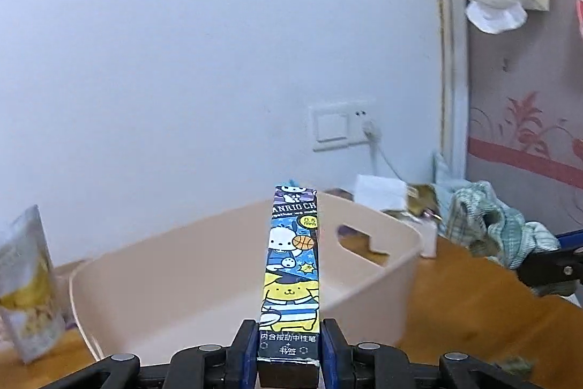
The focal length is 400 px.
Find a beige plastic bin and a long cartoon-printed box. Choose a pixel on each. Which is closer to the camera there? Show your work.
Beige plastic bin: at (170, 292), depth: about 41.9 cm
Long cartoon-printed box: at (289, 357), depth: about 12.4 cm
Compare the depths: 12.4 < 41.9
Closer to the camera: long cartoon-printed box
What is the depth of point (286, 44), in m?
0.669
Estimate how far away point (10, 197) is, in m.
0.518
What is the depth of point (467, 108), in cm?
88.3
